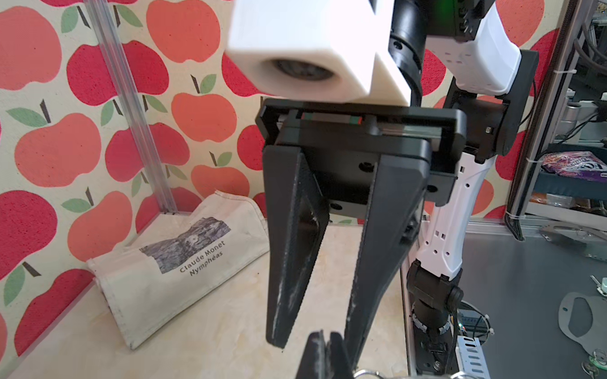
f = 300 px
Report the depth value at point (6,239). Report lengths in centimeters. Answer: 61.6 centimeters
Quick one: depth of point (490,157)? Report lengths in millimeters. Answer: 385 millimeters
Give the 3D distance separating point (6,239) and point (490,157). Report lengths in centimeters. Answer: 85.4 centimeters
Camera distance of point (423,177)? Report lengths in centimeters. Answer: 11.9 centimeters
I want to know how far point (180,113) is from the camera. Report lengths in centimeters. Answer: 84.6 centimeters
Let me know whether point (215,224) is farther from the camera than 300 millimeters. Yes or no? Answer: yes
